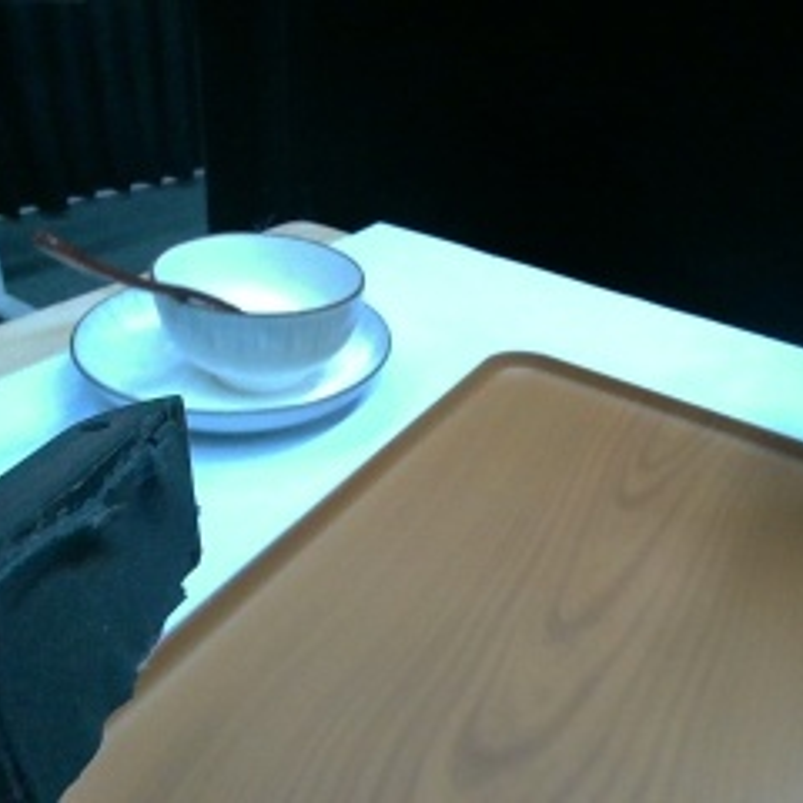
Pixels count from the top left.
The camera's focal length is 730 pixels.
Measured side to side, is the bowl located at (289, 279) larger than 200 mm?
no

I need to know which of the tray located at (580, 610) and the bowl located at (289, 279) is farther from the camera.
the bowl

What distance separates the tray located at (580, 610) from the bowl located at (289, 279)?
27.0 cm

